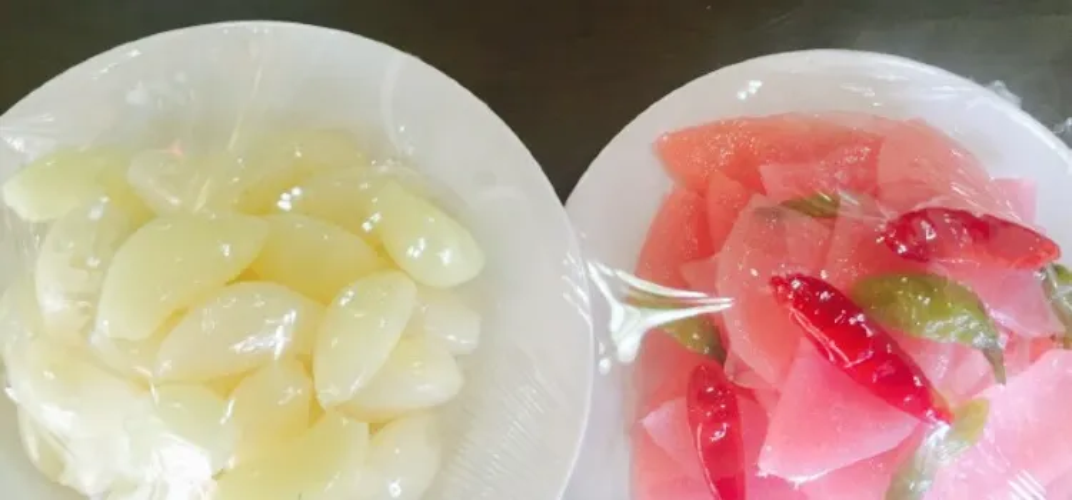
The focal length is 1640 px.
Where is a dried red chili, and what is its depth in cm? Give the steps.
Location: (968, 239)
Opposite edges: (884, 229), (1059, 250)
Apparent span = sqrt((1059 - 884)^2 + (250 - 229)^2) = 176 px
True span: about 3.5 cm
Depth = focal length * true span / apparent span = 1640 * 3.5 / 176 = 32.6 cm
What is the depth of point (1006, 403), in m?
0.325
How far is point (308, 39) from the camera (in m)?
0.338
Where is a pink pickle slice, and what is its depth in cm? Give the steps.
Location: (752, 146)
Opposite edges: (663, 160), (875, 135)
Apparent span = sqrt((875 - 663)^2 + (160 - 135)^2) = 213 px
True span: about 4.5 cm
Depth = focal length * true span / apparent span = 1640 * 4.5 / 213 = 34.6 cm
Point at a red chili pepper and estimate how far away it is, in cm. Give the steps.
Location: (859, 346)
Opposite edges: (775, 276), (948, 422)
Apparent span = sqrt((948 - 775)^2 + (422 - 276)^2) = 226 px
True span: about 4.3 cm
Depth = focal length * true span / apparent span = 1640 * 4.3 / 226 = 31.2 cm
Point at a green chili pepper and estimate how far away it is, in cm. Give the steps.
Location: (932, 312)
Opposite edges: (858, 282), (999, 340)
Apparent span = sqrt((999 - 858)^2 + (340 - 282)^2) = 152 px
True span: about 2.9 cm
Depth = focal length * true span / apparent span = 1640 * 2.9 / 152 = 31.3 cm
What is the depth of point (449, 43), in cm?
37.7
